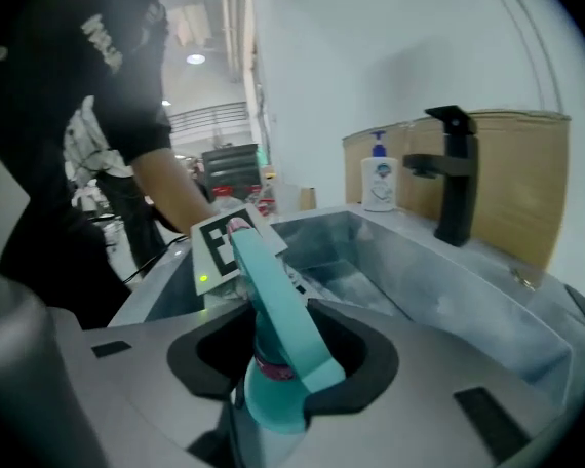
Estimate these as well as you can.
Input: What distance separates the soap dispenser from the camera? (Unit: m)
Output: I'd say 0.296 metres.
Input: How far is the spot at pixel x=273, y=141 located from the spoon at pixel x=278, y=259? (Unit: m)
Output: I'd need a view that shows the spoon, and this one doesn't.
